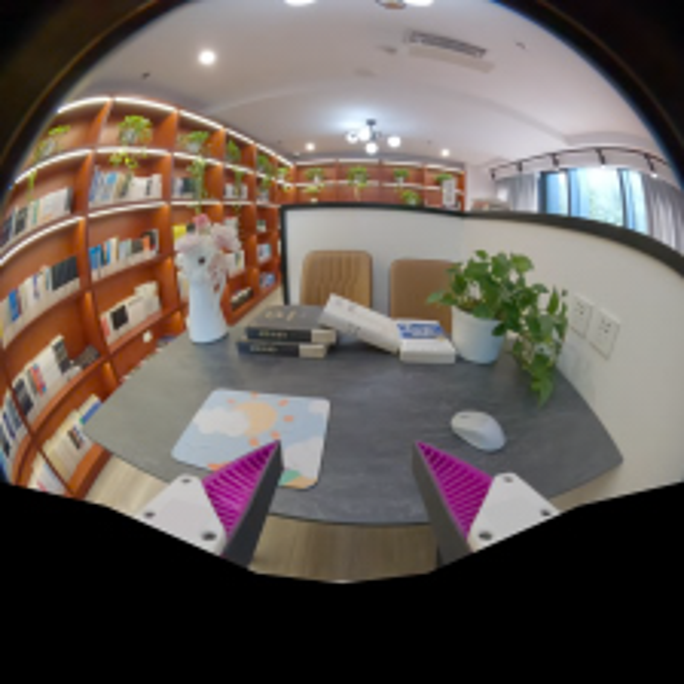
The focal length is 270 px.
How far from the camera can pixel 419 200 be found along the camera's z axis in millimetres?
4163

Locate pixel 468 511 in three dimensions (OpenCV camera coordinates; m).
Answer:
(0.048, 0.066, 0.078)

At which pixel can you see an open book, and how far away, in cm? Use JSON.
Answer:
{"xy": [380, 325], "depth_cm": 71.1}

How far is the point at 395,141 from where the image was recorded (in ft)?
7.693

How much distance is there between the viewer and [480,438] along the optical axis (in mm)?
367

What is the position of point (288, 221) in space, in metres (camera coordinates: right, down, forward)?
(-0.340, -0.754, 1.541)

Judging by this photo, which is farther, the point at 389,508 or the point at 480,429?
the point at 480,429

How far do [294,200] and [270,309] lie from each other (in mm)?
4456

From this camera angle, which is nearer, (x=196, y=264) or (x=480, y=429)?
(x=480, y=429)

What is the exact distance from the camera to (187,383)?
1.776 ft

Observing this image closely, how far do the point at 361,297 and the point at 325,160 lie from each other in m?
3.872

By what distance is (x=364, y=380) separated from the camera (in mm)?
572

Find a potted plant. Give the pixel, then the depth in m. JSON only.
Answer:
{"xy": [505, 306], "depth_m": 0.491}

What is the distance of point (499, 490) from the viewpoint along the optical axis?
0.269 feet

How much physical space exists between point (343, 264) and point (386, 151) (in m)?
3.577

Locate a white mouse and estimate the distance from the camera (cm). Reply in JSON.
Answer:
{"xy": [477, 432], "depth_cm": 36.9}

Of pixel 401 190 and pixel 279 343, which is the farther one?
pixel 401 190

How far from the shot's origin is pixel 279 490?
323 mm

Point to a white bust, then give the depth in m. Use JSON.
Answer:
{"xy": [206, 282], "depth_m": 0.660}

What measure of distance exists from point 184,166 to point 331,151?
2.951 metres

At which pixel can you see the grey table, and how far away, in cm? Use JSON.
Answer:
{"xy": [352, 413], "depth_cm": 47.4}

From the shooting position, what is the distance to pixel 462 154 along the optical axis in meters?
3.111
